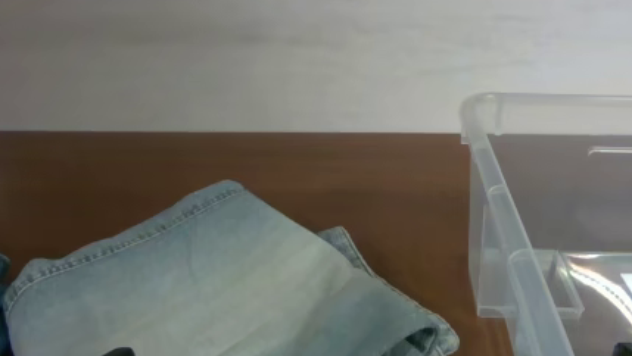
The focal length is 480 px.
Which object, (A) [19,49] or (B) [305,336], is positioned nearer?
(B) [305,336]

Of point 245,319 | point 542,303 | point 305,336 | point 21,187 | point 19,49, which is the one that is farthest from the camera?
point 19,49

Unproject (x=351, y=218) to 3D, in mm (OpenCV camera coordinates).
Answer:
(34, 38, 442)

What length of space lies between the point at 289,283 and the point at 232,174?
0.236 meters

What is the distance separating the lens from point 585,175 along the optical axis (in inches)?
13.39

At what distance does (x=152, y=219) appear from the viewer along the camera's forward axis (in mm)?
366

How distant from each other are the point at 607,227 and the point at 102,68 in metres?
0.584

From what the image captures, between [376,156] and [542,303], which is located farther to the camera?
[376,156]

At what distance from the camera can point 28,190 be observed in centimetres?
53.2

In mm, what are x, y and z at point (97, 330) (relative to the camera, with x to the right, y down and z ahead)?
(-130, 92, 302)

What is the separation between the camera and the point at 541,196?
1.156ft

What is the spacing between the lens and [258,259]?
1.113 ft

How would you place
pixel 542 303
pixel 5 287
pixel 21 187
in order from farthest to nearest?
pixel 21 187 → pixel 5 287 → pixel 542 303

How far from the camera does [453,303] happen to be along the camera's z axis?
1.102ft

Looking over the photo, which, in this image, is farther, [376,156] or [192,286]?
[376,156]

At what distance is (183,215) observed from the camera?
0.365 metres

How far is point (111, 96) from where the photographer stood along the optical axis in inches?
25.16

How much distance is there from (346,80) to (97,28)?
0.295 metres

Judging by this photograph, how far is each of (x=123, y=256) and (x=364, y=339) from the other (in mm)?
184

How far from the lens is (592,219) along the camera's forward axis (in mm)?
356

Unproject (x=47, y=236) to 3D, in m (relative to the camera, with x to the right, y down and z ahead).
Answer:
(-0.236, 0.053, 0.455)

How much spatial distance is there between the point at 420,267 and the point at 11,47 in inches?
21.96

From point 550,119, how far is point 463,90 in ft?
0.854
